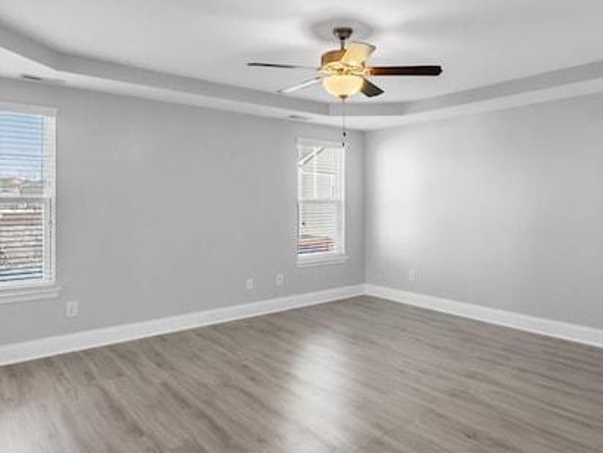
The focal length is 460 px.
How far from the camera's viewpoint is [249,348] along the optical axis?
443cm

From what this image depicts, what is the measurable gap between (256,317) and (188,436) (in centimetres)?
272

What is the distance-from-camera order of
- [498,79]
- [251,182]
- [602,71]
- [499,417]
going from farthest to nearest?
[251,182], [498,79], [602,71], [499,417]

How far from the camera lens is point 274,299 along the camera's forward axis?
19.1 ft

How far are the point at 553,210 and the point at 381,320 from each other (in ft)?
7.34

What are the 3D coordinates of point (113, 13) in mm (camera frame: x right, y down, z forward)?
(-1191, -1360, 2943)

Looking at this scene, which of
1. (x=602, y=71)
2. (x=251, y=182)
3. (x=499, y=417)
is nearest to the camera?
(x=499, y=417)

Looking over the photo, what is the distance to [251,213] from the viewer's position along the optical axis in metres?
5.57

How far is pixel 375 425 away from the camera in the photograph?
113 inches

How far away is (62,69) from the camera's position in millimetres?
3761

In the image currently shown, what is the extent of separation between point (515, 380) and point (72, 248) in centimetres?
400

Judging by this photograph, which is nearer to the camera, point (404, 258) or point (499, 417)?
point (499, 417)

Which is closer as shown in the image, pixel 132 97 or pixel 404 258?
pixel 132 97

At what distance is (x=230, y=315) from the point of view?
17.9 feet

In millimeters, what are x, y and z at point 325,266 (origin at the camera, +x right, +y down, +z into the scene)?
(353, 533, 6358)

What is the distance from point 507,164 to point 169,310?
13.1 feet

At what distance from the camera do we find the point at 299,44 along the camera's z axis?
3411 mm

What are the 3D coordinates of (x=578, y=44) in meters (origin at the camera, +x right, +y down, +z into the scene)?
(2.12, -1.39, 3.24)

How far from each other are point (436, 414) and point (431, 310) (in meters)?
2.88

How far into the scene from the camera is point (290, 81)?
444 centimetres

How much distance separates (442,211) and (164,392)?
3.75 meters

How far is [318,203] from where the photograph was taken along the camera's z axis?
6295 millimetres

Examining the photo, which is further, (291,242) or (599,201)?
(291,242)
